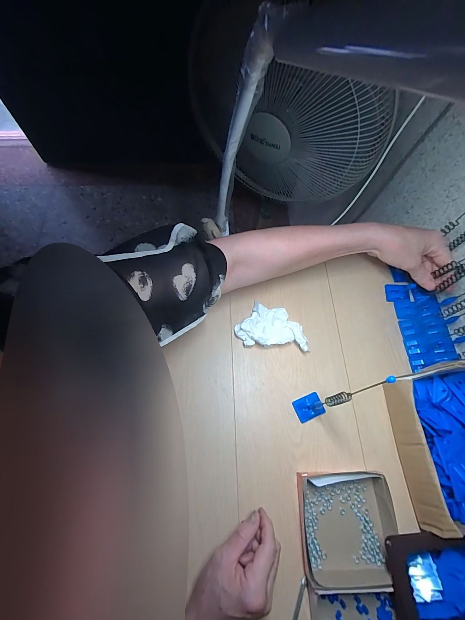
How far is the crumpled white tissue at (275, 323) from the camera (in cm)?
46.7
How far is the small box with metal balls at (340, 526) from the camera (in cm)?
36.0
